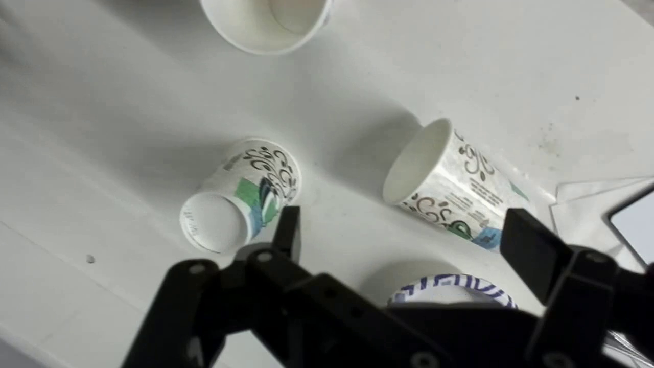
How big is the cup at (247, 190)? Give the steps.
Actual span: about 12.6 cm
Opposite edges: (200, 248), (283, 148)
Apparent span = sqrt((283 - 200)^2 + (248 - 148)^2) = 130 px
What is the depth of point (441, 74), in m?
0.338
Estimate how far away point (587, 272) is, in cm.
10.8
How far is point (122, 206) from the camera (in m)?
0.447
